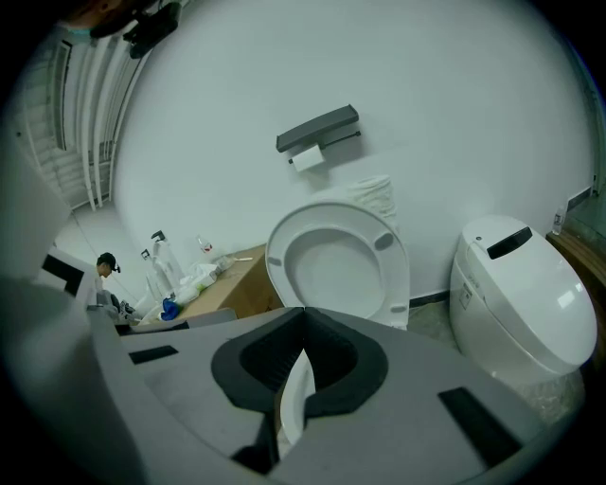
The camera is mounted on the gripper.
Which one is less deep in the scene, pixel (364, 141) or pixel (223, 285)? Answer in a sentence.
Answer: For pixel (364, 141) versus pixel (223, 285), closer to the camera is pixel (364, 141).
Find the distance between pixel (392, 267) and the camera. Answer in a sentence.
Answer: Along the camera's viewing axis, pixel (392, 267) is 11.8 inches out.
Estimate how far from the lens pixel (383, 125) is. Answer in a sentence.
Answer: From the viewpoint of this photo, pixel (383, 125) is 15.5 inches away.
So how far is pixel (223, 285) from pixel (364, 141)? Answer in a sentence.
Answer: In the real scene, pixel (223, 285) and pixel (364, 141) are separated by 31.0 inches, point to point.
Depth check: which is nearer the camera, pixel (383, 200) or pixel (286, 261)? Answer in a sentence.
Answer: Between pixel (383, 200) and pixel (286, 261), the one closer to the camera is pixel (383, 200).
Tell me the distance between the camera and pixel (197, 310). Answer in a sentence.
Answer: The camera sees pixel (197, 310) at a depth of 17.3 inches.
Estimate, in the real 3D scene, the distance from pixel (383, 200) to pixel (197, 310). Answer in a sentence.
Answer: The distance of pixel (383, 200) from pixel (197, 310) is about 27.7 inches.
If I drew a straight line from pixel (383, 125) to pixel (392, 267), how long would it be? Answer in a sentence.
Answer: The distance separating pixel (383, 125) and pixel (392, 267) is roughly 19.0 inches.
